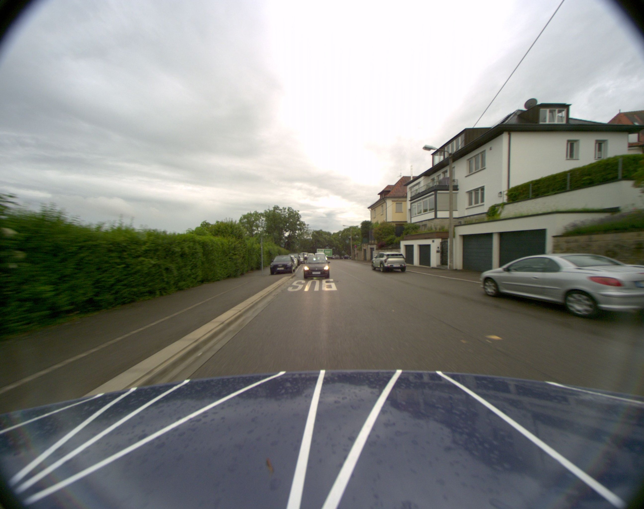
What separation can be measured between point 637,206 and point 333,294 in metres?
13.3

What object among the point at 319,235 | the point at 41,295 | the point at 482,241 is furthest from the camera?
the point at 319,235

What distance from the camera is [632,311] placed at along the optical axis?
428 centimetres

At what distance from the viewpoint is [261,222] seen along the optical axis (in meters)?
66.0

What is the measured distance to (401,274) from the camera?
16.4m

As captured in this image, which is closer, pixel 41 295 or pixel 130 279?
pixel 41 295

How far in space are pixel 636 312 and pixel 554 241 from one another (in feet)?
21.2

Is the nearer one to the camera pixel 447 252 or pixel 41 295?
pixel 41 295

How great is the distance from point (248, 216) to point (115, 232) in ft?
191

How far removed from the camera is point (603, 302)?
14.5 feet

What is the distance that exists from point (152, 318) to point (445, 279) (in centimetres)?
1323

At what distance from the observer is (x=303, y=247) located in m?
72.3

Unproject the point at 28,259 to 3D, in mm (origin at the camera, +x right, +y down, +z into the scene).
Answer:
(-5598, 44, 4297)

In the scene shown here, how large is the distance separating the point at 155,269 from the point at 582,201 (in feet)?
60.8

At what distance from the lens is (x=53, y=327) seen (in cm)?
479

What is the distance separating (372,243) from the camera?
3746 cm

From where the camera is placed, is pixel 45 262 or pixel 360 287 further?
pixel 360 287

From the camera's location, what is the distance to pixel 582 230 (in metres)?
8.43

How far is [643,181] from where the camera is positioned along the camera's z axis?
26.8 feet

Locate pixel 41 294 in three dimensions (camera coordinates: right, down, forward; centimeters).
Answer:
(-550, 72, 442)

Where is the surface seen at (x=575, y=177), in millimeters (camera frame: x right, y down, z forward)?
(12865, -4039, 11534)

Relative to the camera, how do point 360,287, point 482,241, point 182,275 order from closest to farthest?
point 182,275 → point 360,287 → point 482,241

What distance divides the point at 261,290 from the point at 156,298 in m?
3.58
